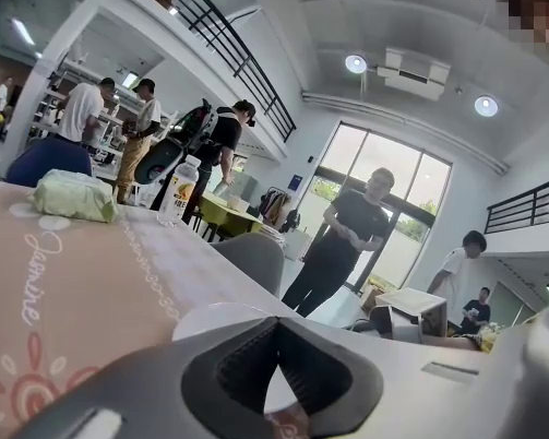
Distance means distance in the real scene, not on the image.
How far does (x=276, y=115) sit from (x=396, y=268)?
491.5 cm

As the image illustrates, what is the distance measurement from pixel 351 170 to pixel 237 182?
3268 mm

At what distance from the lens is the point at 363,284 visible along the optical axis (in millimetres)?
3512

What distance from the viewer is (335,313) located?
2.224 m

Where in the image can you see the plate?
(218, 317)

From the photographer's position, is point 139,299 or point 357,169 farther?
point 357,169

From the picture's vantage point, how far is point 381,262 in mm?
3467

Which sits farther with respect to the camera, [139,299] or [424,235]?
[424,235]

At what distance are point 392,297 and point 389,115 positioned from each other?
505.9 centimetres

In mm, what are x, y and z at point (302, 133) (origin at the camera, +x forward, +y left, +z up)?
(4692, -830, 2581)

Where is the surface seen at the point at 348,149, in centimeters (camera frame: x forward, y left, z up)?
(424.0, -203.4, 199.5)

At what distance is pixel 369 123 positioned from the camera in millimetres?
3933

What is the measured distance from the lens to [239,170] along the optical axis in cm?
528.2

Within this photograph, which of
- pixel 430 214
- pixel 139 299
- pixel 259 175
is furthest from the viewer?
pixel 259 175

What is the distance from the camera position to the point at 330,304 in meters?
2.496

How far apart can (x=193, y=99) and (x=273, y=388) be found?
4.077 metres

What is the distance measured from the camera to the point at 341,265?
1.170m

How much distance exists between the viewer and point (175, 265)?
0.845ft
